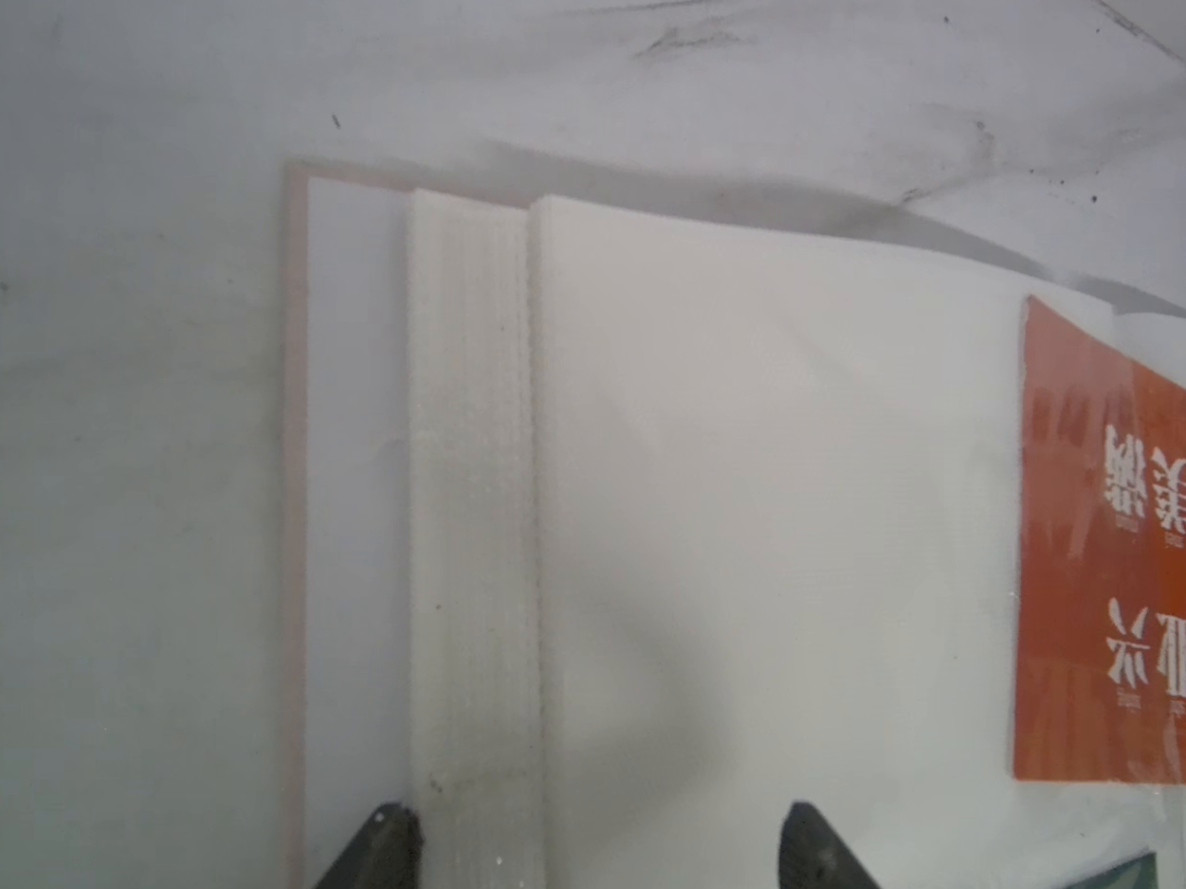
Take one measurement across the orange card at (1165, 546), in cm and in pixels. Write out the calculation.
Real size ≈ 10.4 cm
Edge pixels: (1159, 783), (1170, 381)
Apparent size = √((1170 − 1159)² + (783 − 381)²) = 402 px
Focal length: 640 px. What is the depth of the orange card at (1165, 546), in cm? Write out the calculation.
Depth = focal length × real size ÷ apparent size = 640 × 10.4 ÷ 402 = 16.6 cm
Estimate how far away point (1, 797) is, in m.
0.08
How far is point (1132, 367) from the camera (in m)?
0.18
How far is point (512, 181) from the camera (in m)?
0.12
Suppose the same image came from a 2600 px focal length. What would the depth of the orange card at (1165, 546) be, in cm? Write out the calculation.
Depth = focal length × real size ÷ apparent size = 2600 × 10.4 ÷ 402 = 67.3 cm
